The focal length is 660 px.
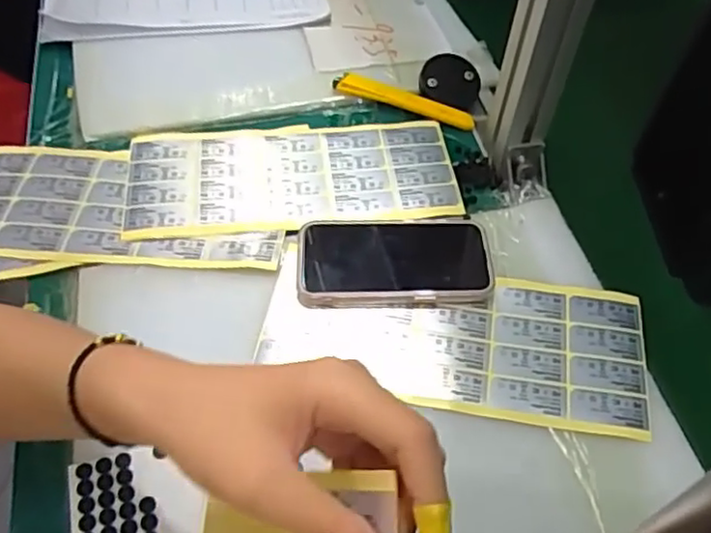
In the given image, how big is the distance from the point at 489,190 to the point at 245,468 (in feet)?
1.310

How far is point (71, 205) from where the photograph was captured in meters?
0.551

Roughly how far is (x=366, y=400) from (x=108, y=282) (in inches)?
13.43

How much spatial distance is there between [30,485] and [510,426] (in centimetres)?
30.7

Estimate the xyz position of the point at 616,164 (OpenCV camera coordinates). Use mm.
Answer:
(256, -100, 629)

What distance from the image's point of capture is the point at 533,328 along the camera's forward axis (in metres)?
0.484

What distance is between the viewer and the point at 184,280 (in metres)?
0.511

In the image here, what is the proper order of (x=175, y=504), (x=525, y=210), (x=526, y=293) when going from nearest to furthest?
(x=175, y=504)
(x=526, y=293)
(x=525, y=210)

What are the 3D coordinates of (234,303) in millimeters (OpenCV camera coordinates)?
(-91, 28, 501)

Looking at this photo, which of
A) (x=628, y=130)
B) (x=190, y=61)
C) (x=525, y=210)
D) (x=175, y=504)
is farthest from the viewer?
(x=190, y=61)

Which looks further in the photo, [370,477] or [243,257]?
[243,257]

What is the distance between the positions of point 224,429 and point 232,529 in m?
0.167

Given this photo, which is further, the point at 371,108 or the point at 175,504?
the point at 371,108

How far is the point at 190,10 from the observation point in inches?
27.96

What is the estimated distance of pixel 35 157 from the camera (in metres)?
0.580

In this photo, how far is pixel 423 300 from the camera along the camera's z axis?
0.491 m

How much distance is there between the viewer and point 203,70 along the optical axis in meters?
0.671

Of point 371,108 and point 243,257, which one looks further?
point 371,108

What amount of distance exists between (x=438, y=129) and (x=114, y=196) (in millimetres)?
291

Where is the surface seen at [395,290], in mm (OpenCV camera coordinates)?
(30, 18, 490)

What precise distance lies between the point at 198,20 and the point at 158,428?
21.22 inches

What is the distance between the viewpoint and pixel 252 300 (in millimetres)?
500

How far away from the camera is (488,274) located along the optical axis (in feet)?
1.641
